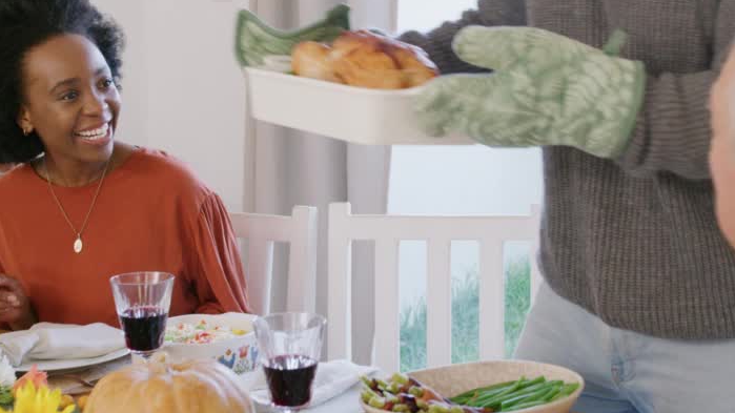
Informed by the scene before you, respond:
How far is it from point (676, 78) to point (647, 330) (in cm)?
33

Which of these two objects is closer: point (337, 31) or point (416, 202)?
point (337, 31)

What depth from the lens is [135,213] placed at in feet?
7.82

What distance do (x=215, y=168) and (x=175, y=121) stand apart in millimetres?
213

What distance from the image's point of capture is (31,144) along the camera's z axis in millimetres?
2532

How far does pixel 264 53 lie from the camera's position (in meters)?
1.60

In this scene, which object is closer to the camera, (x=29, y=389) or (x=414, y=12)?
(x=29, y=389)

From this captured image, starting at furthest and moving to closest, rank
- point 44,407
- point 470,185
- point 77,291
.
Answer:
point 470,185 → point 77,291 → point 44,407

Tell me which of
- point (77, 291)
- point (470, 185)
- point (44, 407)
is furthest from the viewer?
point (470, 185)

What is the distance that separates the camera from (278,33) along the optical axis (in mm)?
1614

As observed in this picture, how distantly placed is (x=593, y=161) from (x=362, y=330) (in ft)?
6.49

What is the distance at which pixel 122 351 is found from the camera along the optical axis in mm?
1864

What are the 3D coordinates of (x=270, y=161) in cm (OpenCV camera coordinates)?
(-28, -13, 365)

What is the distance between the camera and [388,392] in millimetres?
1517

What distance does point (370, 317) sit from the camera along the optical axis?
3550 millimetres

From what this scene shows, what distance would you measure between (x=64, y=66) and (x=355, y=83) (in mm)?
1089

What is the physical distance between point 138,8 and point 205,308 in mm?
2089

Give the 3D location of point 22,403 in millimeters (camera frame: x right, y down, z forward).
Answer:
(-376, 215, 1427)

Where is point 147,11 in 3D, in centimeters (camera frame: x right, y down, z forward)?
(-71, -64, 416)

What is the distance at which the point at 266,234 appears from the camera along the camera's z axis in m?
2.40

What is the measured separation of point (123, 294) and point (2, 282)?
23.8 inches

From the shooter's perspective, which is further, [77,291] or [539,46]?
[77,291]

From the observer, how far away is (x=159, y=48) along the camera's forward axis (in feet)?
13.6
